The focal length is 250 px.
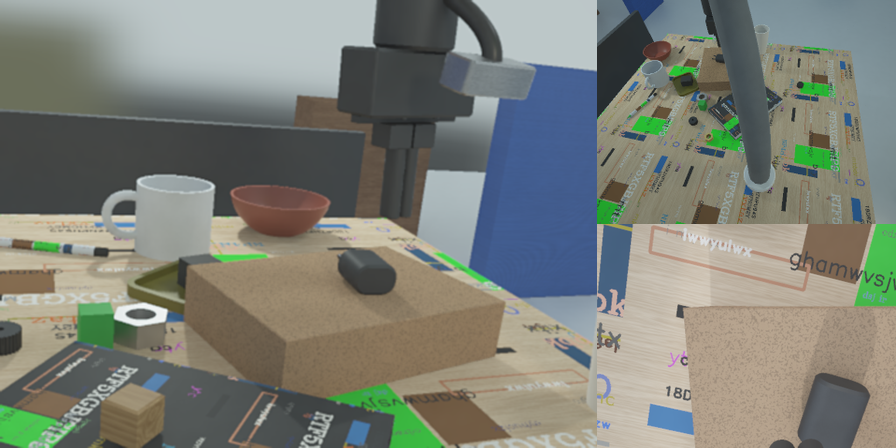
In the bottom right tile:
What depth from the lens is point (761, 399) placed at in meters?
0.175

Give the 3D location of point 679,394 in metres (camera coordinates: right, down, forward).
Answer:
(-0.057, 0.053, 0.246)

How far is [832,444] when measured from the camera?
0.142 m

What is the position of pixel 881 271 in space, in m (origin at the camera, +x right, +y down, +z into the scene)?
(0.111, -0.054, 0.190)

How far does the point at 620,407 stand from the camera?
0.853 feet

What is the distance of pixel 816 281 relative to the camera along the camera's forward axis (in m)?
0.203

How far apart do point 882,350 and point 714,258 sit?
0.494 ft

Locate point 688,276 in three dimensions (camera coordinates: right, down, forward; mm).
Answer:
(-44, -48, 228)

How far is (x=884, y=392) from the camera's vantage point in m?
0.155

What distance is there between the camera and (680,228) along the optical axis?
0.733 ft

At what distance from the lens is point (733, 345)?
6.85 inches

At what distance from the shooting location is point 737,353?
17.4 cm

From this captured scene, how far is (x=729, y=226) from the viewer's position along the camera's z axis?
0.214 metres
